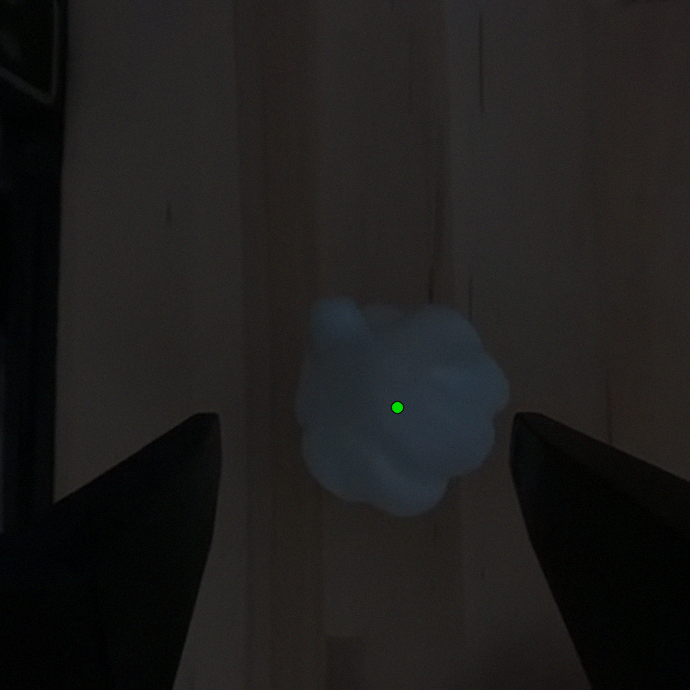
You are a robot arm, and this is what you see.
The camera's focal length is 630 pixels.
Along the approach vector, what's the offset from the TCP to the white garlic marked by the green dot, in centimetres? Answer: 4 cm
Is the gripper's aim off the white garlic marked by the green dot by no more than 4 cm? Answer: Yes
